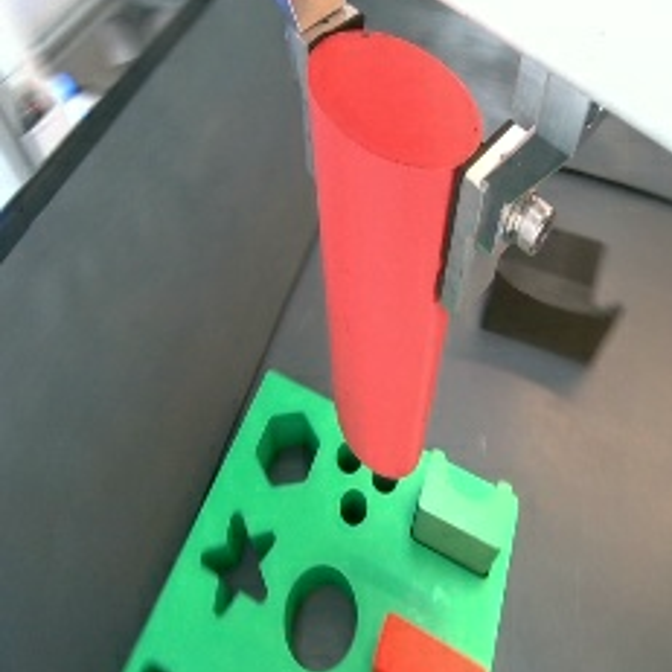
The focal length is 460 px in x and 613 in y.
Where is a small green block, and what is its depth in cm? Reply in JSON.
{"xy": [458, 513], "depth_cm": 30.6}
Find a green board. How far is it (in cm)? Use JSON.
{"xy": [344, 528], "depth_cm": 35.0}
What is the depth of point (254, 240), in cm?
48.3
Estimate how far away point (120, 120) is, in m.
0.396
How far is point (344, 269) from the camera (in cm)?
14.5
